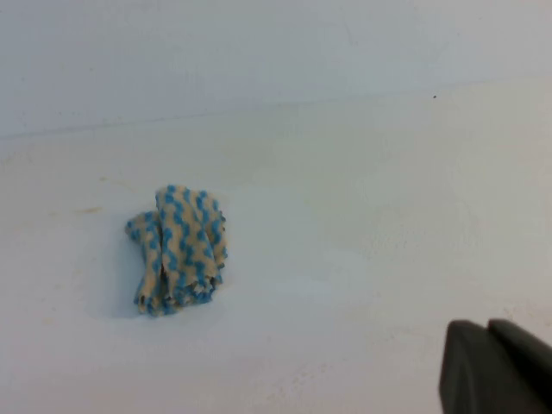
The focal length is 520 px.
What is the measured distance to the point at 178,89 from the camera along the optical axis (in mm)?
592

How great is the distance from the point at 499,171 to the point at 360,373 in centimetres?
27.4

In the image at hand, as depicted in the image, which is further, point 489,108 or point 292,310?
point 489,108

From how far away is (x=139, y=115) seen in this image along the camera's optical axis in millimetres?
604

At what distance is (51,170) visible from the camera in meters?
0.534

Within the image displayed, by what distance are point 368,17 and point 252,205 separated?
0.261 metres

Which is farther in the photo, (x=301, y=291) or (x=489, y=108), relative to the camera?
(x=489, y=108)

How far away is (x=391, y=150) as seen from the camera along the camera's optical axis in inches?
21.15

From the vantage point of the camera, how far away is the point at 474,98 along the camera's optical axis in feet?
2.031

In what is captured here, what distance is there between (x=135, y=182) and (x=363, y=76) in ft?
0.962

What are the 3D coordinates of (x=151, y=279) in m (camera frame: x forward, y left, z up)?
(0.371, 0.084, -0.048)

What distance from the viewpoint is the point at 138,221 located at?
42.2 cm

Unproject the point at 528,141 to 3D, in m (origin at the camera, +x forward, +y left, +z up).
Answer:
(0.540, -0.266, 0.074)

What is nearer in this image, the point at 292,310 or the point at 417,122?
the point at 292,310

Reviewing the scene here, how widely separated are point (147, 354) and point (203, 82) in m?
0.344

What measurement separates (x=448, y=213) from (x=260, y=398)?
23.7 centimetres

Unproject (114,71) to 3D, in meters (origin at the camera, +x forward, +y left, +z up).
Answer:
(0.570, 0.168, 0.154)

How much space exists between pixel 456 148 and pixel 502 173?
0.056 metres

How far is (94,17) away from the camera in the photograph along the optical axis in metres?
0.530

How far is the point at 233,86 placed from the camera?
1.963 ft

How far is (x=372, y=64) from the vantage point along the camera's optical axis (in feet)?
1.989
